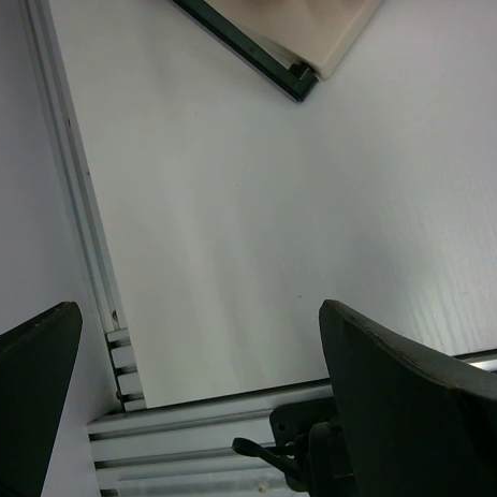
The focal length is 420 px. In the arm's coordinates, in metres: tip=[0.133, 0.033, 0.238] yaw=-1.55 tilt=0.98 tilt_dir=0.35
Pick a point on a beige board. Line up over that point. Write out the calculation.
Beige board: at (310, 31)
Spot straight below the gripper: (318, 288)
Gap right in the image ≈ 0.002 m
Gap up in the image ≈ 0.205 m
Image right, in the arm's axes = (cos(yaw), sin(yaw)) = (cos(-1.55), sin(-1.55)) = (0.021, -1.000)
Image up, in the arm's axes = (-sin(yaw), cos(yaw)) = (1.000, 0.021)
Move = gap right · image right + gap up · image up = 0.002 · (0.021, -1.000) + 0.205 · (1.000, 0.021) = (0.205, 0.002) m
Goal = tip + move = (0.133, 0.033) + (0.205, 0.002) = (0.338, 0.035) m
Length of the move = √(0.205² + 0.002²) = 0.205 m
Already lined up (within 0.02 m)? 0.205 ≥ 0.02, so no
